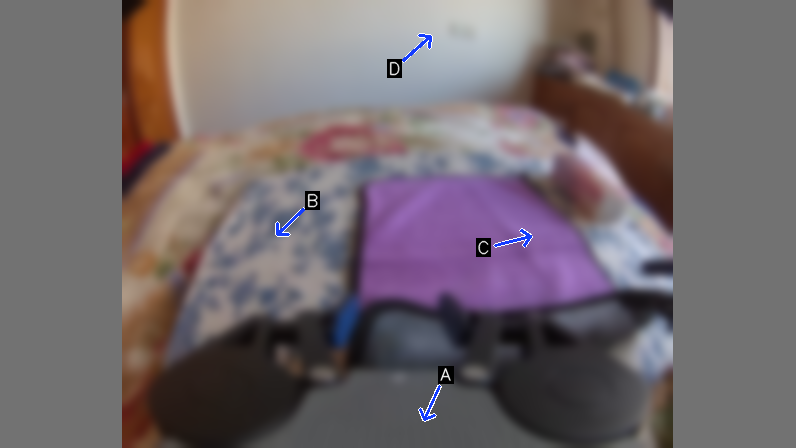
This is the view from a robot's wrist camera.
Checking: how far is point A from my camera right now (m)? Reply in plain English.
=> Roughly 0.045 m.
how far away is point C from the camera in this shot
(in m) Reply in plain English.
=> Depth: 0.277 m.
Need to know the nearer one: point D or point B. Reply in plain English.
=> The closer one is point B.
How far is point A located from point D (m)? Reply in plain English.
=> About 1.687 m.
